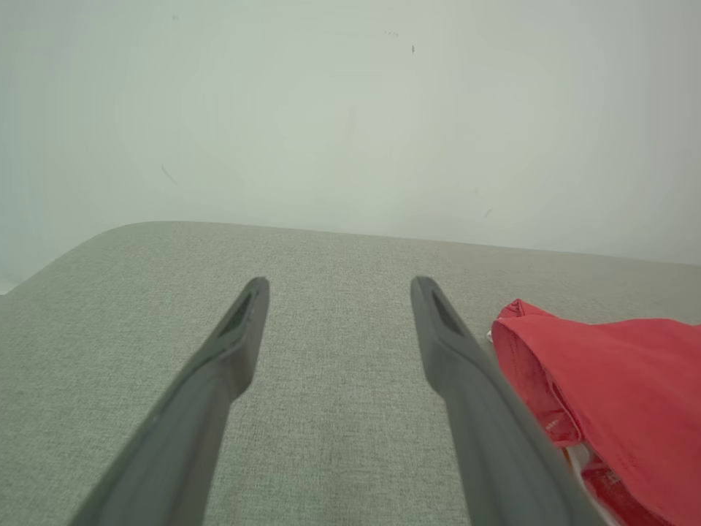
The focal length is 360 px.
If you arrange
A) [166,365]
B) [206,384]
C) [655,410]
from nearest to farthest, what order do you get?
[206,384] → [655,410] → [166,365]

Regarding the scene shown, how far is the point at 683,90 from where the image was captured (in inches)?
22.66

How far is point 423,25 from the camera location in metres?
0.523

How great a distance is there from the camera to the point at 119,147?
1.947 feet

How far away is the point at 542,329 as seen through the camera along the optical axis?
269mm

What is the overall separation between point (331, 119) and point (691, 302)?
535 mm

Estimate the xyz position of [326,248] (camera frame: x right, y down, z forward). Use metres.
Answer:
(-0.030, -0.018, 0.435)

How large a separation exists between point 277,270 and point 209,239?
12.8cm

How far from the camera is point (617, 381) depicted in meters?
0.230

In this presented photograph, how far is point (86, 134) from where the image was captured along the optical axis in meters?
0.582

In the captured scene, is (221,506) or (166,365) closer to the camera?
(221,506)

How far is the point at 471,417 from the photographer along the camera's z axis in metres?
0.072

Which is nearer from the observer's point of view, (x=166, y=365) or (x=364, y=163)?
(x=166, y=365)

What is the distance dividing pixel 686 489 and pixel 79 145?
829mm

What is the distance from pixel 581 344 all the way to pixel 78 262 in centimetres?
49.2

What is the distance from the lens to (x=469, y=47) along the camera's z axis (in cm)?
53.9

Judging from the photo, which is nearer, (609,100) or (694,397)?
(694,397)

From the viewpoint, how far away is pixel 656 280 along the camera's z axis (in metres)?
0.460

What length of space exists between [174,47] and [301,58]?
0.655 feet

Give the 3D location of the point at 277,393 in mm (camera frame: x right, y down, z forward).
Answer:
(-50, 88, 242)

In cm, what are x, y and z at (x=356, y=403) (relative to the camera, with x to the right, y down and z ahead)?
(0.4, 9.3, 24.0)

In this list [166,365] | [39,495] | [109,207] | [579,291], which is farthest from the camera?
[109,207]

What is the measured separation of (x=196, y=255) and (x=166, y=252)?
0.039 m
